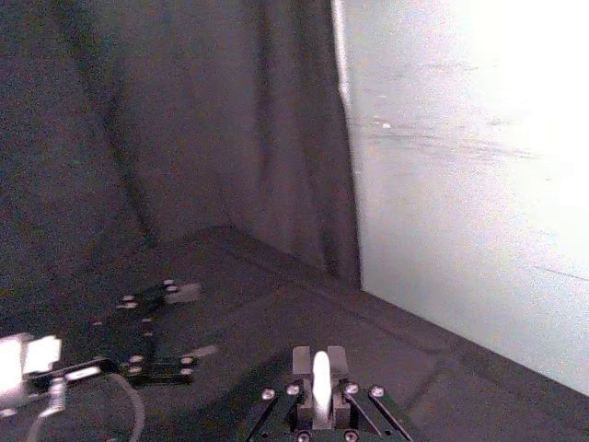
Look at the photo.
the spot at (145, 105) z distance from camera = 702 mm
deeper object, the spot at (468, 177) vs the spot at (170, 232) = the spot at (170, 232)
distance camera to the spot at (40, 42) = 583 mm
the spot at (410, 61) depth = 677 mm
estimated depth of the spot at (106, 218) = 726 mm
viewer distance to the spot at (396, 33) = 680 mm
